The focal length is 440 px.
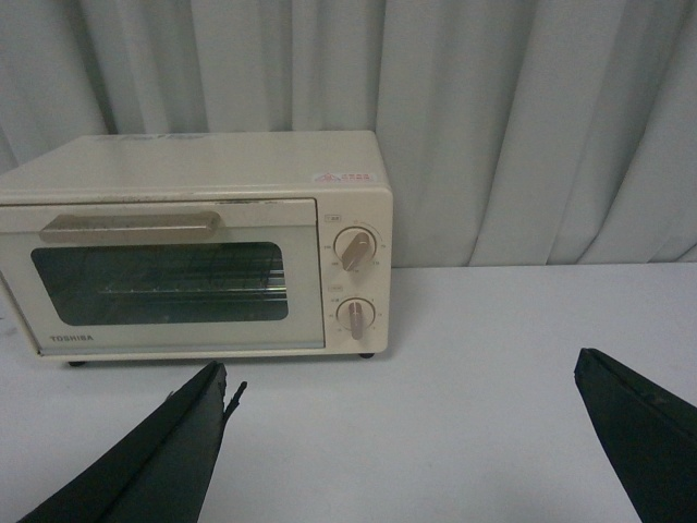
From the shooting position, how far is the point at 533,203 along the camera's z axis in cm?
56.3

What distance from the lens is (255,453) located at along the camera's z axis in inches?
14.88

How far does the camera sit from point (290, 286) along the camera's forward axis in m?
0.40

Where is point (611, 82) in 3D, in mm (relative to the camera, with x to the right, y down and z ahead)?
(297, -209, 486)

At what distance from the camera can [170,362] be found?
0.47 meters

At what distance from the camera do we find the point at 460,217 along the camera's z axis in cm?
60.0

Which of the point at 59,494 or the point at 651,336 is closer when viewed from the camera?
the point at 59,494

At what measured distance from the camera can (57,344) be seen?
16.82 inches

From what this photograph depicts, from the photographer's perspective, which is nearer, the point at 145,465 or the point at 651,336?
the point at 145,465

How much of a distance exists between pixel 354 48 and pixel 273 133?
0.433 ft

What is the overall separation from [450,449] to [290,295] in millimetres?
199

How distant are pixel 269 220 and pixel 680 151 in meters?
0.50

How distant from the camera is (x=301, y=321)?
0.42m

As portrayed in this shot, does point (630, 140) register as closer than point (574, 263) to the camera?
Yes

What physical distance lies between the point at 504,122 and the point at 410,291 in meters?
0.24

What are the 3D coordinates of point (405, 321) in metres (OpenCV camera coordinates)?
(0.070, 0.068, 0.537)

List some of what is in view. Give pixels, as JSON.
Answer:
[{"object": "oven", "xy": [196, 245]}]

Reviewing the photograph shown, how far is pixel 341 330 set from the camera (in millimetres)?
427
